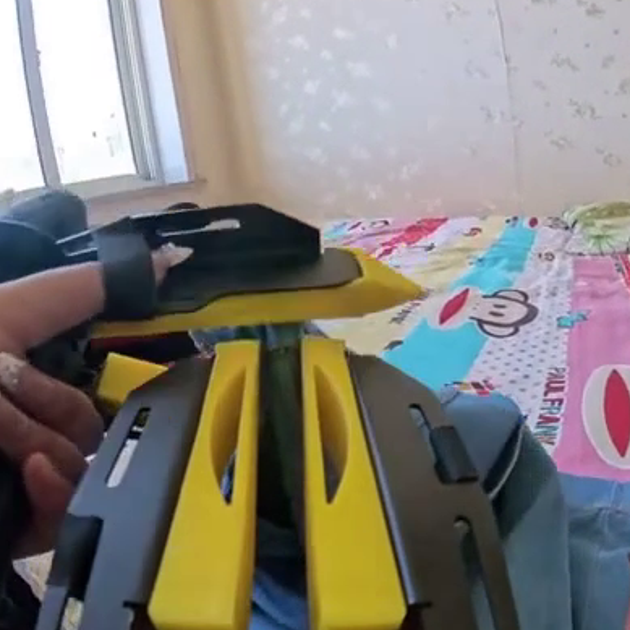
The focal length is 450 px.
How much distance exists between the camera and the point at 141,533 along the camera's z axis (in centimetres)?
6.5

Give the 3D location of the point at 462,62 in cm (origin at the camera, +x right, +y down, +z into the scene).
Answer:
(57.1, -96.3, 155.8)

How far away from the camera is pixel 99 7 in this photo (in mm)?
1823

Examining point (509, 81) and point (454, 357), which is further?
point (509, 81)

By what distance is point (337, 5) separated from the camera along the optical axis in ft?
5.679

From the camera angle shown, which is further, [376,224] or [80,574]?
[376,224]

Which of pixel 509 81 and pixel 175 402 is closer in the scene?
pixel 175 402

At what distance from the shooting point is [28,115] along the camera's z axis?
1.595m

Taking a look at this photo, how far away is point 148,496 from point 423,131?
1.885m

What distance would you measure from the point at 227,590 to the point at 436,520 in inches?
1.44

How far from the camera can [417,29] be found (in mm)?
1604

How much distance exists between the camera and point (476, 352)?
584 mm

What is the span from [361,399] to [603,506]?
275 millimetres

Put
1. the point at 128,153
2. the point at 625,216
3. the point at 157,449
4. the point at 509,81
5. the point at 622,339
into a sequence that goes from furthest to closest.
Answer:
the point at 128,153
the point at 509,81
the point at 625,216
the point at 622,339
the point at 157,449

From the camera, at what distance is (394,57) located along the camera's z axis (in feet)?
5.553

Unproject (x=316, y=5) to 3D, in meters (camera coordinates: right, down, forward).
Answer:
(0.033, -1.376, 1.780)

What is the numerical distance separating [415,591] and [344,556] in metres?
0.013

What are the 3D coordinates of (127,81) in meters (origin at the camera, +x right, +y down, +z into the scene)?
(-0.908, -1.184, 1.994)

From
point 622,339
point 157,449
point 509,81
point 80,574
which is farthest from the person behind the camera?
point 509,81

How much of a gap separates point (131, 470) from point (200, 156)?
226.1cm

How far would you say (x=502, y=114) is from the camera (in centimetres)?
154.5

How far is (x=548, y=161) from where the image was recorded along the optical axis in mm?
1509

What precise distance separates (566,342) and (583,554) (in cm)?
41.6
